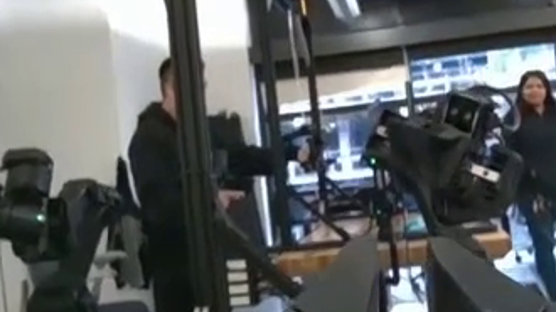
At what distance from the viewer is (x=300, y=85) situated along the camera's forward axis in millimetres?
4349

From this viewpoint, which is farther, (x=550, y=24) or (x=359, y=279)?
(x=550, y=24)

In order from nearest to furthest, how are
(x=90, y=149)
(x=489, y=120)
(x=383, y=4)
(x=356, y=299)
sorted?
(x=356, y=299) < (x=489, y=120) < (x=90, y=149) < (x=383, y=4)

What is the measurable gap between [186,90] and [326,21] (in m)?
4.343

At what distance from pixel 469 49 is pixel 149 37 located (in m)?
2.735

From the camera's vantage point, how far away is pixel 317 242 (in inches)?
79.63

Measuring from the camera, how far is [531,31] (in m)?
4.450

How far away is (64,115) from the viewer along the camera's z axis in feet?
14.626

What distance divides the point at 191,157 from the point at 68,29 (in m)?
4.093

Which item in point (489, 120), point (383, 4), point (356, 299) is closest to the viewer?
point (356, 299)

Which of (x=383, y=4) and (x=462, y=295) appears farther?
(x=383, y=4)

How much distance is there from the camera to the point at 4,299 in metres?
4.818

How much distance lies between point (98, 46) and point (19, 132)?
2.961ft

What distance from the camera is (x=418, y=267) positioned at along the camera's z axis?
1719 mm

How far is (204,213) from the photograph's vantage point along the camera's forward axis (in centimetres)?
81.7

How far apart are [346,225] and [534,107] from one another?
6.025 ft

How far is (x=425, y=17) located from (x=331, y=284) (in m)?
4.964

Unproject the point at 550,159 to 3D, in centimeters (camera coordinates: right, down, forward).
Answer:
(174.7, 2.0, 332.2)

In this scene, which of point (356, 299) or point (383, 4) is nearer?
point (356, 299)

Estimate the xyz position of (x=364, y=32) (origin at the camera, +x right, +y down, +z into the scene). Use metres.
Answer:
(0.782, -1.097, 4.866)

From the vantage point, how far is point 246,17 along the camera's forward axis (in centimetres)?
452.9

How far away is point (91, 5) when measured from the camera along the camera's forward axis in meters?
4.480

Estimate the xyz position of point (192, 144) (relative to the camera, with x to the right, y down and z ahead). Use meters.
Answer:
(-0.119, -0.017, 0.822)
